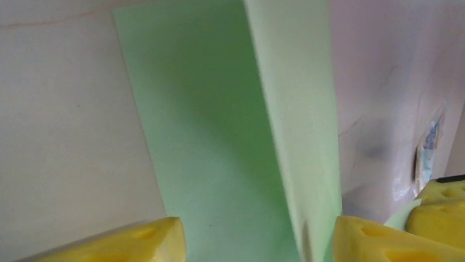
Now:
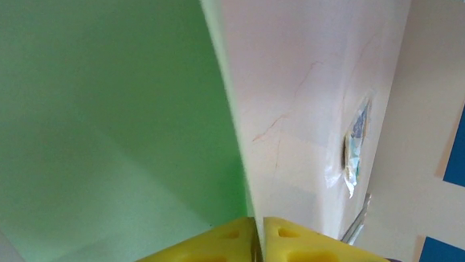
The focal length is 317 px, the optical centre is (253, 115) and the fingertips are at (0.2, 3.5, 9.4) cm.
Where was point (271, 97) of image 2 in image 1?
[355, 96]
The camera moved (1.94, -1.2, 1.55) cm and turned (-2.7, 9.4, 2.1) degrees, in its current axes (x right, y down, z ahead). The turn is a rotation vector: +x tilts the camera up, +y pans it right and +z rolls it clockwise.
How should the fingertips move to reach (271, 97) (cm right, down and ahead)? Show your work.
In image 1: (355, 96)
Lens distortion: small
Without the rotation = (355, 96) rotated by (2.7, -9.4, -2.1) degrees = (299, 79)
Disparity in x = 299 - 271 = 28 px
Pixels from centre = 299 - 253 = 46 px
Depth = (focal length * move right - pixels from centre * move ahead) / disparity = (317 * 1.94 - 46 * 1.55) / 28 = (614.98 - 71.3) / 28 = 543.68 / 28 = 19.4 cm
Right of the camera = (x - centre x) * depth / focal length = (271 - 253) * 19.4 / 317 = 1.1 cm
Down from the camera = (y - centre y) * depth / focal length = (97 - 115) * 19.4 / 317 = -1.1 cm
From the fingertips = (right, down, depth) - fingertips = (1.1, -1.1, 19.4) - (0.2, 3.5, 9.4) = (0.9, -4.6, 10.0) cm
Would the fingertips close on that exact spot? no
